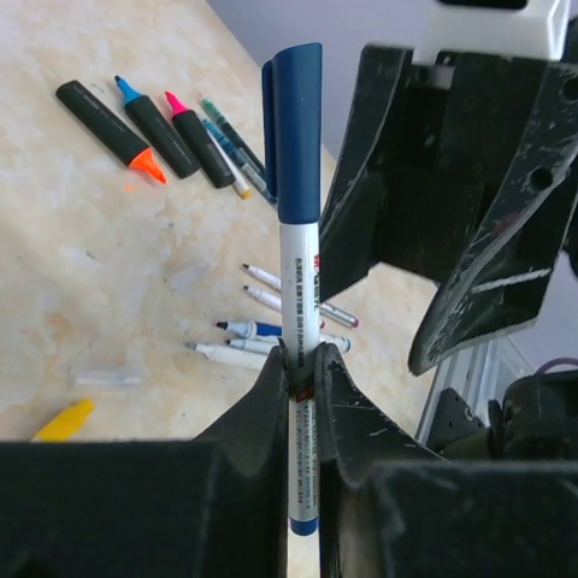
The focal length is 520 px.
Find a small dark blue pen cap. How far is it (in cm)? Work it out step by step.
Position in the image: (293, 71)
Opposite edges: (292, 47), (292, 223)
Size in pixels = 223 - 47 = 176 px
Physical size: about 4.0 cm
Depth = focal length * physical size / size in pixels = 520 * 4.0 / 176 = 11.8 cm
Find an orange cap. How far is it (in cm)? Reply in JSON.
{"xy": [143, 163], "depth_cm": 40.1}
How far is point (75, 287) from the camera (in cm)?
32.6
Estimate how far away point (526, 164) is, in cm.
18.5
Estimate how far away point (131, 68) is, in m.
0.46
